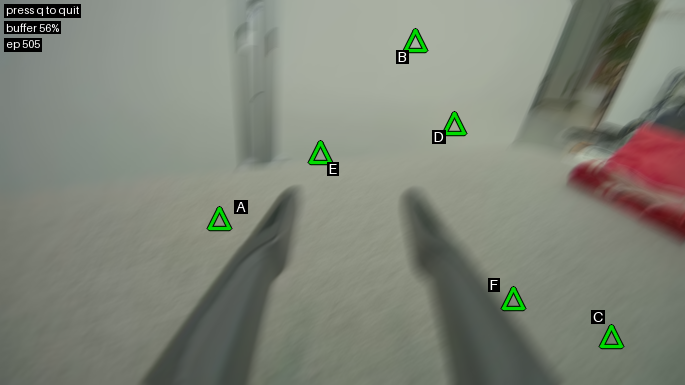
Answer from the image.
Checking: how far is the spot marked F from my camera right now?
The camera is separated from the spot marked F by 0.155 m.
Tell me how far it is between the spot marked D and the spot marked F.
The straight-line distance between the spot marked D and the spot marked F is 0.750 m.
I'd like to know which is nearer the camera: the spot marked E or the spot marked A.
Comparing the spot marked E with the spot marked A, the nearer to the camera is the spot marked A.
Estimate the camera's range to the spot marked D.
The camera is separated from the spot marked D by 0.813 m.
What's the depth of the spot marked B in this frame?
From the lens, the spot marked B is about 0.617 m away.
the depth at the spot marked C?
The camera sees the spot marked C at a depth of 0.138 m.
